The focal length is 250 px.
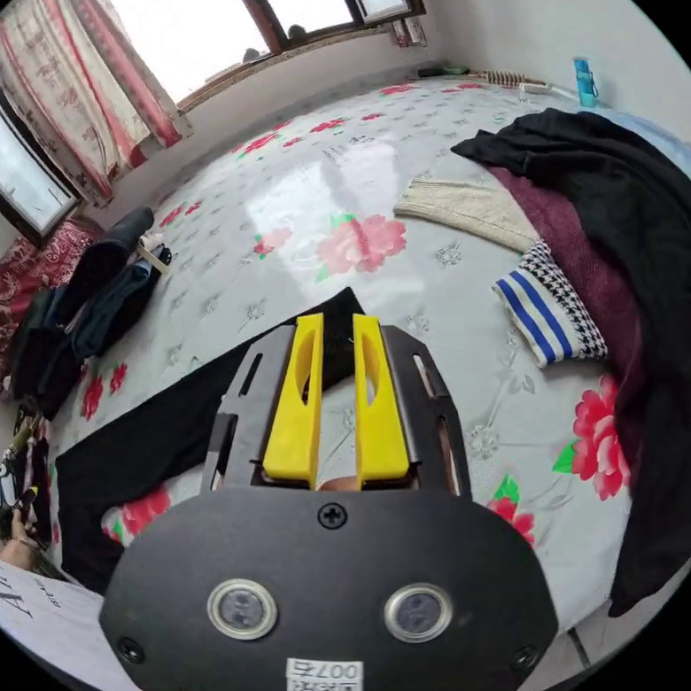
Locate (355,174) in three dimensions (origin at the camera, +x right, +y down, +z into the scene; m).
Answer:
(0.030, -0.392, 0.489)

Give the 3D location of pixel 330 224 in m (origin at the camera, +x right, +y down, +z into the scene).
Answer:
(-0.025, -0.221, 0.422)

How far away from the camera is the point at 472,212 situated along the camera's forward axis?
0.328 m

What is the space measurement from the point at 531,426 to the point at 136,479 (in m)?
0.551

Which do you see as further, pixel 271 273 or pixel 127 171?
pixel 127 171

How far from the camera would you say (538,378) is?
21.7cm

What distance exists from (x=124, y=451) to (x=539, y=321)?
2.169ft

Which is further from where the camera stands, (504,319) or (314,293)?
(314,293)

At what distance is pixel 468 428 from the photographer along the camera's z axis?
0.222m

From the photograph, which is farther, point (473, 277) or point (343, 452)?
point (473, 277)

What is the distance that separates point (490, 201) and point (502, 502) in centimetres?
41.4

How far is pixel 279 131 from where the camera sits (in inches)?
36.05

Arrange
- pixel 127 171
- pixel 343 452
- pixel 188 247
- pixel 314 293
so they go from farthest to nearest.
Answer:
pixel 127 171, pixel 188 247, pixel 314 293, pixel 343 452

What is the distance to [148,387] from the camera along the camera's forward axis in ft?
1.253

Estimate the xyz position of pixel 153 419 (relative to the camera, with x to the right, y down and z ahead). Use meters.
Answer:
(-0.319, 0.132, 0.333)

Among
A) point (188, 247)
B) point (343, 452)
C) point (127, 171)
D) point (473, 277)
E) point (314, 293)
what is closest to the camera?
point (343, 452)

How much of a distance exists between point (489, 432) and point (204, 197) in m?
1.104

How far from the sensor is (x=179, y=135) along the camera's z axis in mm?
892

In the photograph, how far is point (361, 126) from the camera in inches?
25.68

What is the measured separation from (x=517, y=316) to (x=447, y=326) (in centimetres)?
8.1

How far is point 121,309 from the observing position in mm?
463

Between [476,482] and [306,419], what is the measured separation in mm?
212

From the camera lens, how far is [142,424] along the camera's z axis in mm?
337
